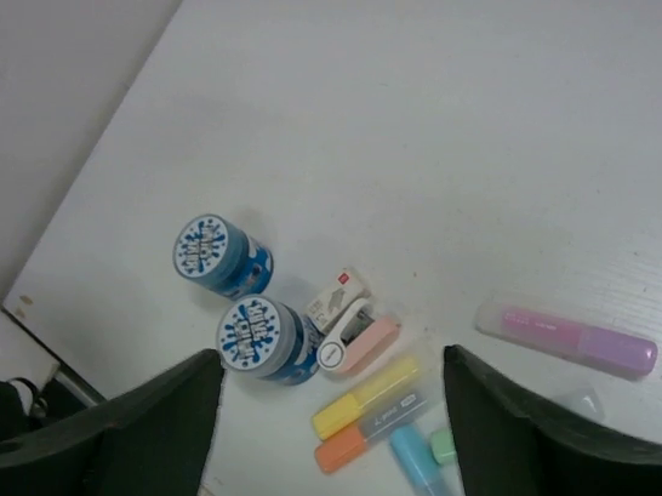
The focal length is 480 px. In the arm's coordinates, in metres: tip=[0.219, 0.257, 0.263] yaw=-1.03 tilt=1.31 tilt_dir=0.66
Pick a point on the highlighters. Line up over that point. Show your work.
Highlighters: pixel (365, 397)
Where the gripper would land: (478, 437)
Error right in the picture ≈ -0.080 m
Error up in the picture ≈ 0.033 m
Picture right, in the arm's axes = (cos(yaw), sin(yaw)) = (cos(-1.03), sin(-1.03)) = (0.515, -0.857)
Picture up, in the arm's axes = (-sin(yaw), cos(yaw)) = (0.857, 0.515)
Move = error right · picture right + error up · picture up = -0.080 · (0.515, -0.857) + 0.033 · (0.857, 0.515) = (-0.013, 0.086) m
Target = tip + move = (0.219, 0.257) + (-0.013, 0.086) = (0.206, 0.343) m
Distance to move = √((-0.013)² + 0.086²) = 0.087 m
Lined up already (within 0.02 m)? 0.087 ≥ 0.02, so no
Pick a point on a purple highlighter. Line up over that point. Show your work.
Purple highlighter: pixel (565, 337)
Where the gripper would land: (478, 437)
Error right in the picture ≈ 0.069 m
Error up in the picture ≈ 0.063 m
Picture right, in the arm's axes = (cos(yaw), sin(yaw)) = (cos(-1.03), sin(-1.03)) = (0.515, -0.857)
Picture up, in the arm's axes = (-sin(yaw), cos(yaw)) = (0.857, 0.515)
Move = error right · picture right + error up · picture up = 0.069 · (0.515, -0.857) + 0.063 · (0.857, 0.515) = (0.090, -0.027) m
Target = tip + move = (0.219, 0.257) + (0.090, -0.027) = (0.309, 0.230) m
Distance to move = √(0.090² + (-0.027)²) = 0.094 m
Lined up already (within 0.02 m)? 0.094 ≥ 0.02, so no
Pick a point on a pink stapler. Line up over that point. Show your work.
Pink stapler: pixel (359, 348)
Where the gripper would land: (478, 437)
Error right in the picture ≈ -0.081 m
Error up in the picture ≈ 0.069 m
Picture right, in the arm's axes = (cos(yaw), sin(yaw)) = (cos(-1.03), sin(-1.03)) = (0.515, -0.857)
Picture up, in the arm's axes = (-sin(yaw), cos(yaw)) = (0.857, 0.515)
Move = error right · picture right + error up · picture up = -0.081 · (0.515, -0.857) + 0.069 · (0.857, 0.515) = (0.017, 0.105) m
Target = tip + move = (0.219, 0.257) + (0.017, 0.105) = (0.236, 0.362) m
Distance to move = √(0.017² + 0.105²) = 0.106 m
Lined up already (within 0.02 m)? 0.106 ≥ 0.02, so no
